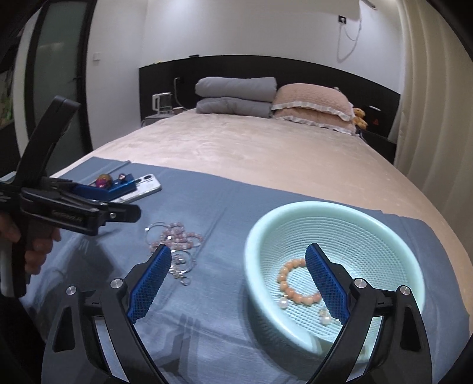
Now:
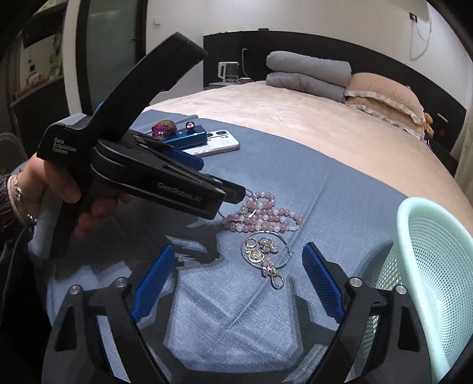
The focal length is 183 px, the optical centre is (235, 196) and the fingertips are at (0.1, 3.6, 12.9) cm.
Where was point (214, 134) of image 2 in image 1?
[142, 179]
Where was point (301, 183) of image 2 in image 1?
[206, 209]
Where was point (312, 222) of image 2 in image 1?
[212, 238]
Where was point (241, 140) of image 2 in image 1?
[163, 181]
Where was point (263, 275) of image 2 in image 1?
[175, 277]
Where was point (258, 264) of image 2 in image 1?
[172, 271]
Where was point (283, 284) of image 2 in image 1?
[189, 281]
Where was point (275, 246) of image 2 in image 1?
[183, 258]
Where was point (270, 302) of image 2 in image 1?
[181, 293]
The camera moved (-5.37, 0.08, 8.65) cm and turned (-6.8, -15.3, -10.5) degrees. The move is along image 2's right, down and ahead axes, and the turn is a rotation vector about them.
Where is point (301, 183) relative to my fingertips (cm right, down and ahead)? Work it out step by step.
Same point in image 1: (206, 209)
Lens distortion: too large to triangulate
Estimated depth ≈ 23.1 cm
Right of the camera ≈ 8.8 cm
Down from the camera ≈ -1.8 cm
From the fingertips = (right, down, depth) − fingertips = (8.8, -1.8, 23.1) − (0.1, 3.6, 12.9) = (8.7, -5.4, 10.2) cm
Between the fingers? no
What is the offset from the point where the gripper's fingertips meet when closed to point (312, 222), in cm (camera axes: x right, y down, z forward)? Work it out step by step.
Same point in image 1: (212, 238)
Lens distortion: too large to triangulate
Estimated depth ≈ 18.0 cm
Right of the camera ≈ 8.1 cm
Down from the camera ≈ 2.7 cm
From the fingertips = (right, down, depth) − fingertips = (8.1, 2.7, 18.0) − (0.1, 3.6, 12.9) = (8.0, -0.9, 5.1) cm
Between the fingers? no
